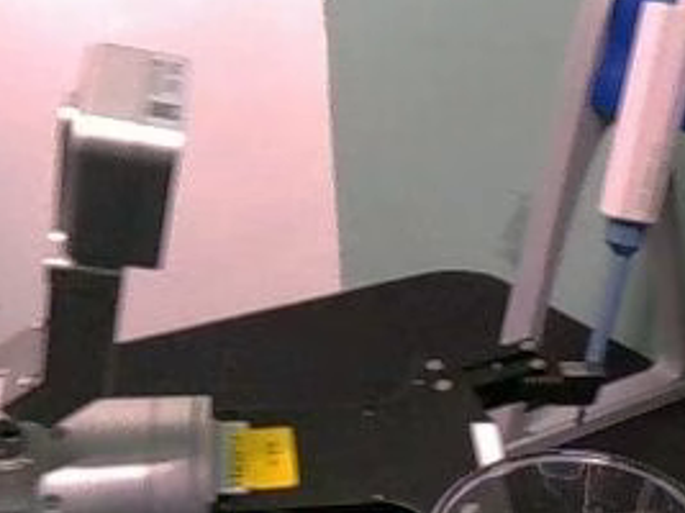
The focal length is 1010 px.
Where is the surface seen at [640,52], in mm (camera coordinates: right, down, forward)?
(136, -94, 450)

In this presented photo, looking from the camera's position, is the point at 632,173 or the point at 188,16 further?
the point at 188,16

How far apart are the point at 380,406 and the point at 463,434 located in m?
0.031

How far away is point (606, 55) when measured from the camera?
0.501 meters

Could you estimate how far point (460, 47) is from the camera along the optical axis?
826 mm

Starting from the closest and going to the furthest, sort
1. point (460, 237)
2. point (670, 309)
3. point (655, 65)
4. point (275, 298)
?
point (655, 65) → point (670, 309) → point (460, 237) → point (275, 298)

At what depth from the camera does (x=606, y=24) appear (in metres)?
0.500

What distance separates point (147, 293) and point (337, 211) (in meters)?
0.216

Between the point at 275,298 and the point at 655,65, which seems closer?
the point at 655,65

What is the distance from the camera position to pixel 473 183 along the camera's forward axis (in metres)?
0.853

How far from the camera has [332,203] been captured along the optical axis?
112.1 centimetres

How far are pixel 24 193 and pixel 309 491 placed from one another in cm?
72.6

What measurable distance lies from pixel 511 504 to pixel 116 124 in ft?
0.387

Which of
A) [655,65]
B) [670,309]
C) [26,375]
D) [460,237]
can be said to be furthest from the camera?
[460,237]

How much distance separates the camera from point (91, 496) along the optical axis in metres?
0.317

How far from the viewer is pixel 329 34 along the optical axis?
41.08 inches

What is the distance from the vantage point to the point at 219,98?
3.378 feet

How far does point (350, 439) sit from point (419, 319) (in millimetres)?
416

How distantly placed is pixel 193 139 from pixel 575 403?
0.709m

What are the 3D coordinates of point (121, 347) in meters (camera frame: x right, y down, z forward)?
(-0.149, 0.063, 0.734)

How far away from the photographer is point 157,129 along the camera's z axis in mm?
229

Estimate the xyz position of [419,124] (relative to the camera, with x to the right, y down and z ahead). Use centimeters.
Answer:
(7.1, -11.9, 91.7)

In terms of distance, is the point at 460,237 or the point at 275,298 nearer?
the point at 460,237
